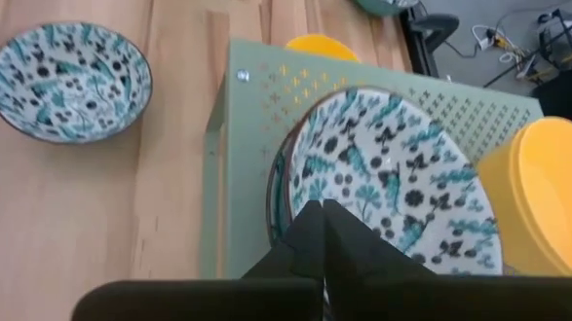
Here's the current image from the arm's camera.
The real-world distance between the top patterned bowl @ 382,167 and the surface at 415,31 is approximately 42.6 cm.
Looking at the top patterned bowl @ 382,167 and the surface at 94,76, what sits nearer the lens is the top patterned bowl @ 382,167.
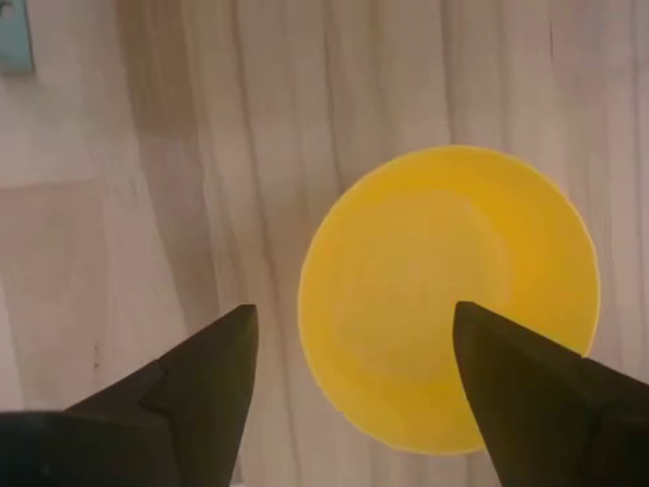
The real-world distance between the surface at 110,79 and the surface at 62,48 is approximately 2.3 cm.
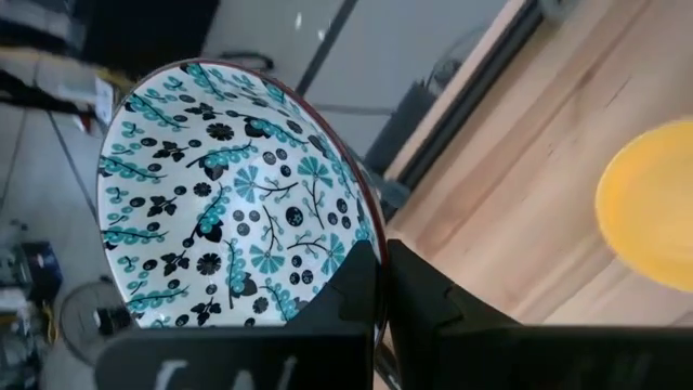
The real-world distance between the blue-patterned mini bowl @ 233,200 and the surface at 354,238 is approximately 6.3 cm.
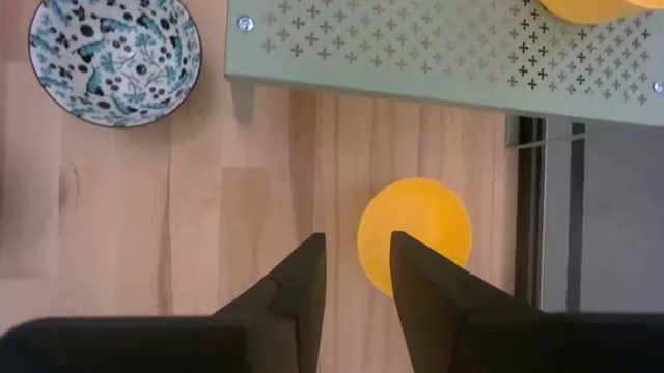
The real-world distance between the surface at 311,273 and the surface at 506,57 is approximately 22.1 cm.
